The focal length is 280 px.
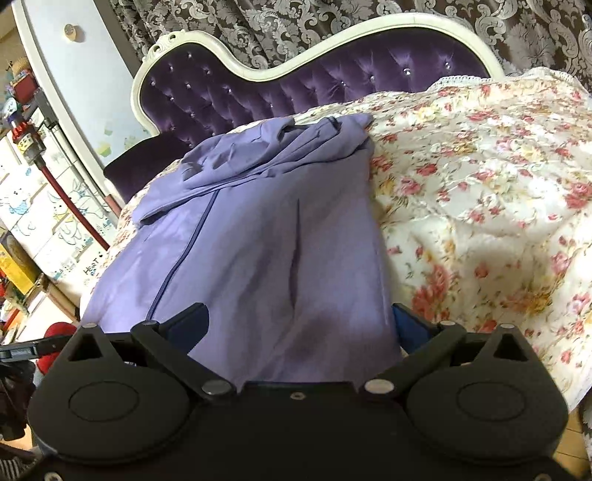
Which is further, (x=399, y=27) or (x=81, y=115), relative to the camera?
(x=81, y=115)

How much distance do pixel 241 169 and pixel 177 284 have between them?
0.633ft

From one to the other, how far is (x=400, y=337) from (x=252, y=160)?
0.33 metres

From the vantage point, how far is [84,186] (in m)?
1.12

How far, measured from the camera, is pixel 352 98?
650mm

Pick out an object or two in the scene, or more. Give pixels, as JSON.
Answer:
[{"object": "red-tubed vacuum", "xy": [62, 194]}]

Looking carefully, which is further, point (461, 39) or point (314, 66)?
point (314, 66)

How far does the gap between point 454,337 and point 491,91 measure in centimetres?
47.2

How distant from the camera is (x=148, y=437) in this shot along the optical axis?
36mm

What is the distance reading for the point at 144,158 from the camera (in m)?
0.92

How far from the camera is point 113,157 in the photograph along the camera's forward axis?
1.01 meters

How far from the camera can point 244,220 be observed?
29.0 cm

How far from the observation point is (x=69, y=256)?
3.928ft

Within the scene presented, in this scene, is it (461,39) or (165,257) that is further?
(461,39)

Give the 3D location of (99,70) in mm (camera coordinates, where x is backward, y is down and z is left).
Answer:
(-831, -798, 920)

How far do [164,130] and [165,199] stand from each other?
713mm

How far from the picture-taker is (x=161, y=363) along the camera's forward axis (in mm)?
63

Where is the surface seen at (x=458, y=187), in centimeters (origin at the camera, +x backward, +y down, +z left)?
(-23.3, -5.4, -15.4)
